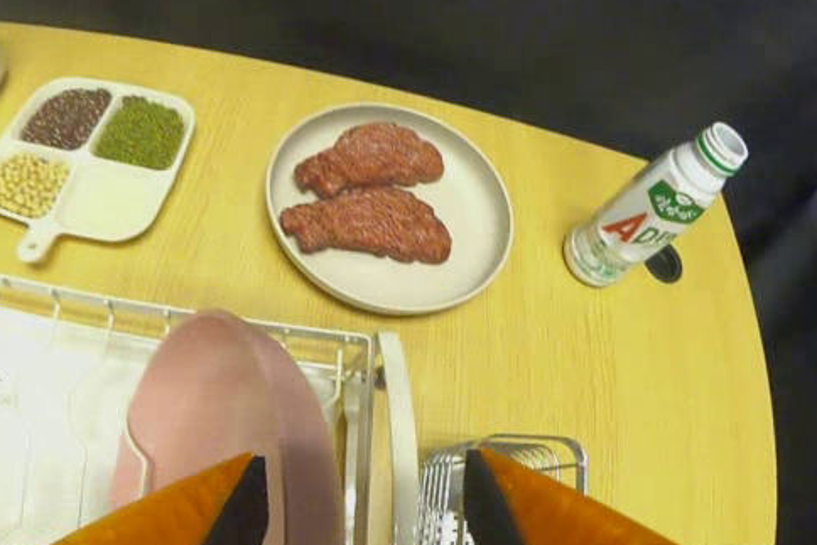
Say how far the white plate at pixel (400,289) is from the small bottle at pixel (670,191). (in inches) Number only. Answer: 8.1
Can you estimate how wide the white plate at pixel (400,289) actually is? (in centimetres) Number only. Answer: 19.6
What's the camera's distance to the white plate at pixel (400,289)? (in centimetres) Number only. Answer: 38.9
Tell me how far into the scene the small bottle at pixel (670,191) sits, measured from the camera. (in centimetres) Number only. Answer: 33.9
